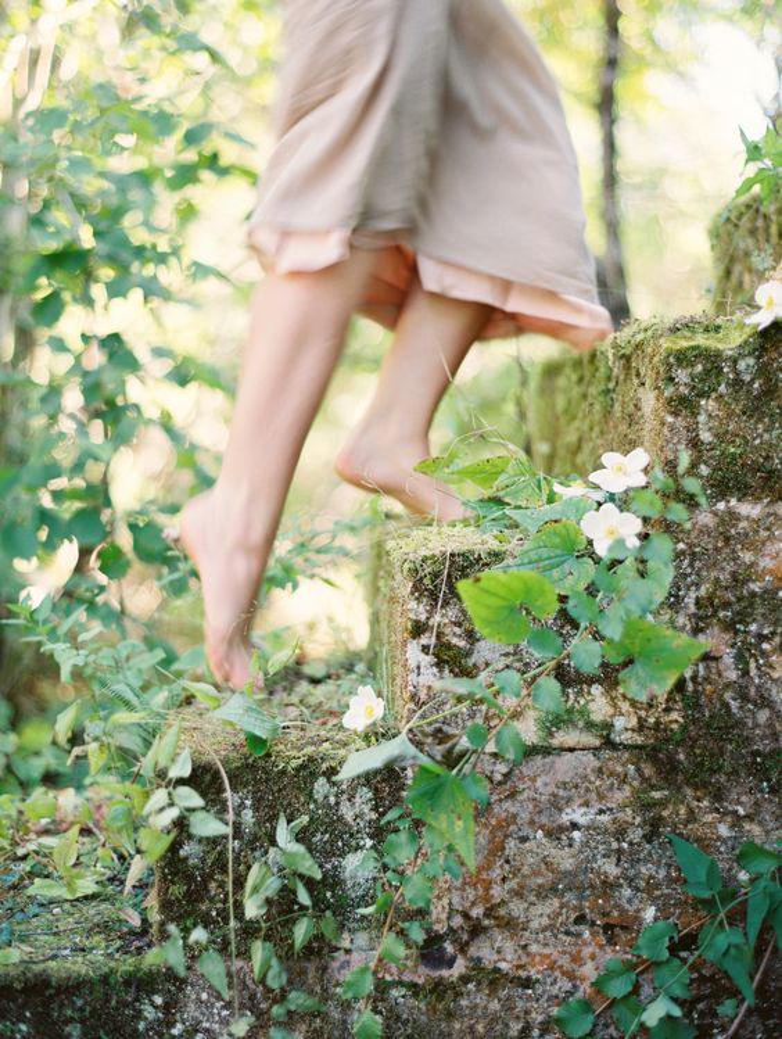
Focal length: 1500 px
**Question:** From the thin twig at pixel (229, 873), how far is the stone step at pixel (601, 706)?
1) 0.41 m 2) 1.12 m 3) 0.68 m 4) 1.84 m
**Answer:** 1

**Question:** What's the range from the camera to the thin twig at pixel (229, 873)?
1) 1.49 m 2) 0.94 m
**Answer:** 1

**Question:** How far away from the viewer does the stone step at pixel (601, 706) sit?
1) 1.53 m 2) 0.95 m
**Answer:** 1

